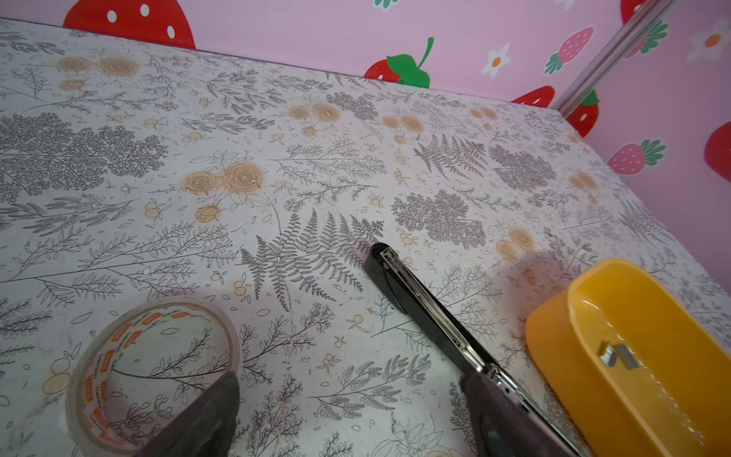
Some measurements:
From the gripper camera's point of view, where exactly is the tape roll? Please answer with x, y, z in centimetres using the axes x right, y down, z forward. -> -13.9, 7.6, 18.8
